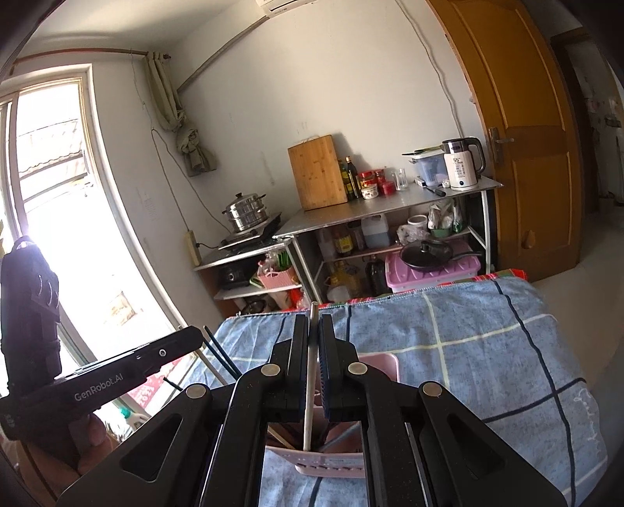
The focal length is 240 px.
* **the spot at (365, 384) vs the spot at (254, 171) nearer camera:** spot at (365, 384)
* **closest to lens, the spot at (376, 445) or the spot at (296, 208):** spot at (376, 445)
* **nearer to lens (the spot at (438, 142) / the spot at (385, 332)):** spot at (385, 332)
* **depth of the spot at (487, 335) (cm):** 30.8
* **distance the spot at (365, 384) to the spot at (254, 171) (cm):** 172.4
